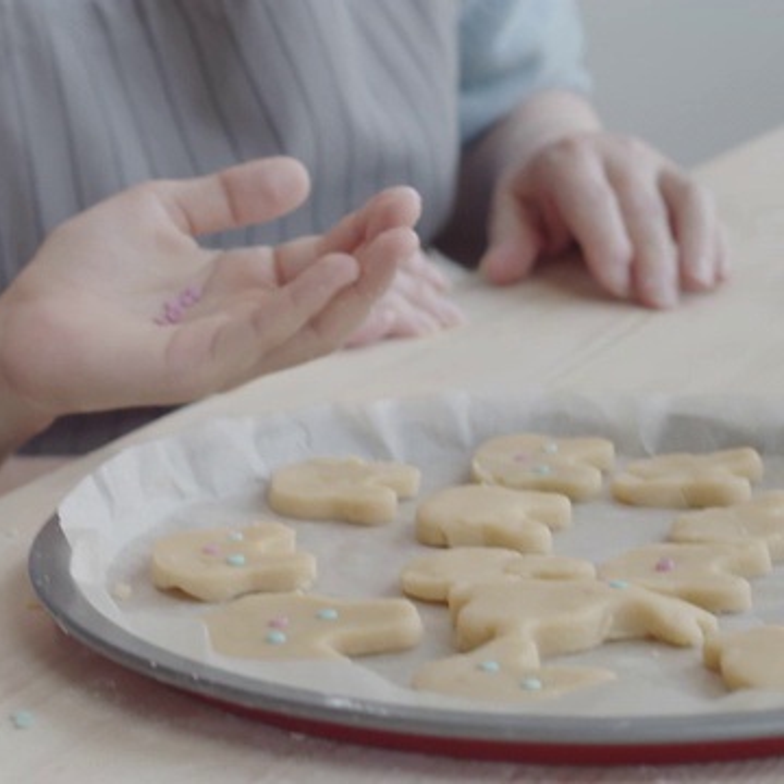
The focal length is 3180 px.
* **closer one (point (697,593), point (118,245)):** Point (697,593)
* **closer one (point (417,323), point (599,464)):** Point (599,464)
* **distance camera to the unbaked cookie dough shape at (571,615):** 96.3 cm
